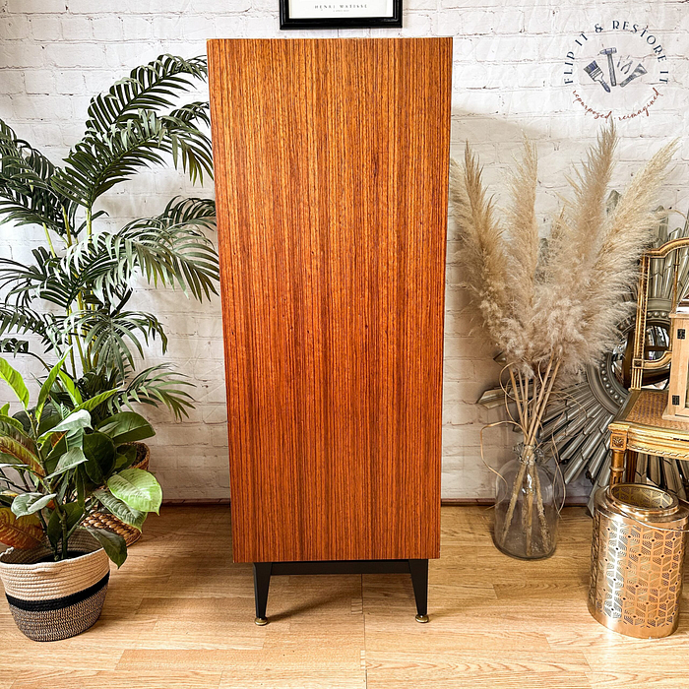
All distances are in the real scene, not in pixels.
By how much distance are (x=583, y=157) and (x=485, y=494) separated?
127 cm

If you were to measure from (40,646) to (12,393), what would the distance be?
3.35 ft

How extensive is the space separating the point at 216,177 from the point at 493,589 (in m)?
1.41

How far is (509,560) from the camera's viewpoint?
1930mm

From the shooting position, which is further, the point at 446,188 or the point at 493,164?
the point at 493,164

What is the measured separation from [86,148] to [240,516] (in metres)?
1.11

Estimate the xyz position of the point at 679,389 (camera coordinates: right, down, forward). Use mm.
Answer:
(920, 123, 1630)

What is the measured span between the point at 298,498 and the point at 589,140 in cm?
150

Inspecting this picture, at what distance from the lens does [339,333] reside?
56.2 inches

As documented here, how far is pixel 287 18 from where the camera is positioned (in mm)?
1901

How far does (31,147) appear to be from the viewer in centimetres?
187

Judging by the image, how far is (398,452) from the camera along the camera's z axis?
4.90ft

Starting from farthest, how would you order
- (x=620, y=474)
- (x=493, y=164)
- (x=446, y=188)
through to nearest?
(x=493, y=164)
(x=620, y=474)
(x=446, y=188)

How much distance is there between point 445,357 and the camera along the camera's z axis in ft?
7.09

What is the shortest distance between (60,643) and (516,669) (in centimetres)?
119

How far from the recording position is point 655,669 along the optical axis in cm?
147

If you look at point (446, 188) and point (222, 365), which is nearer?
point (446, 188)

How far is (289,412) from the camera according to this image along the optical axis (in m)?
1.47

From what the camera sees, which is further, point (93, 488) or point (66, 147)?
point (66, 147)

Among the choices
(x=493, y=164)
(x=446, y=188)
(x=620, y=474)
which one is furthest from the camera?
(x=493, y=164)

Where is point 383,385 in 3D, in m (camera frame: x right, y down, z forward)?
(0.10, 0.10, 1.45)

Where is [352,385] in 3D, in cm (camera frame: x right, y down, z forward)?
(2, 10, 146)

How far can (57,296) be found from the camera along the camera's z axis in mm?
1736
